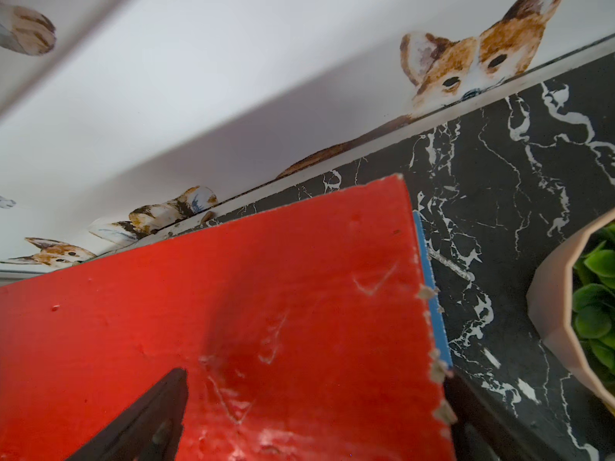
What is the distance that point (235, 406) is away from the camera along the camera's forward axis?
98mm

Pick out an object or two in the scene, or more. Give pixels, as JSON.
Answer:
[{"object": "red shoebox", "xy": [238, 299]}]

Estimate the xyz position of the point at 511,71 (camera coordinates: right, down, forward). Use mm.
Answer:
(240, -174, 296)

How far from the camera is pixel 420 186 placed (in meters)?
0.309

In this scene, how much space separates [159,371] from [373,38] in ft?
0.965

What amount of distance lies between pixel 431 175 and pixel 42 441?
383 mm

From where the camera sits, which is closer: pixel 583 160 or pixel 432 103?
pixel 583 160

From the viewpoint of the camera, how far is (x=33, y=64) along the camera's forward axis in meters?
0.229

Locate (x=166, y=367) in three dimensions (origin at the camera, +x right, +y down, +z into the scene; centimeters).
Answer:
(-6.6, 6.0, 12.2)

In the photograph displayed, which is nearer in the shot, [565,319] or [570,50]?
[565,319]

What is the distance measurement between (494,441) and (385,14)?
28.2 centimetres

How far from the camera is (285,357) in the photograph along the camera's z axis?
0.310ft

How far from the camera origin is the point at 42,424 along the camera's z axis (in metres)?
0.157

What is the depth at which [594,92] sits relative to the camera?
253 mm

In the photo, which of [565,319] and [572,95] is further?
[572,95]

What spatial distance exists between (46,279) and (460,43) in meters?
0.402

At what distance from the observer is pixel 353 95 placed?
0.995 feet

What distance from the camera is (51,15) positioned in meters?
0.199
